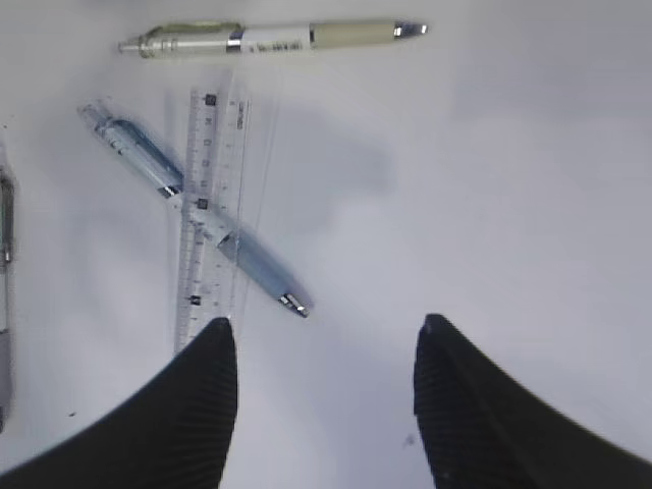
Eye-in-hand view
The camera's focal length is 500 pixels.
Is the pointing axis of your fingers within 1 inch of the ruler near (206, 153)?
Nope
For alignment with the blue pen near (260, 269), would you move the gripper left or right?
left
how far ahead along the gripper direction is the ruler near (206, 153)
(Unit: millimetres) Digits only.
145
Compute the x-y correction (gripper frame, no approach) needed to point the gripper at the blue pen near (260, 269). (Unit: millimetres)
left by 28, down by 48
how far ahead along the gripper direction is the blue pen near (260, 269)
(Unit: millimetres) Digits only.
114
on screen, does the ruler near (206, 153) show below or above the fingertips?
Above
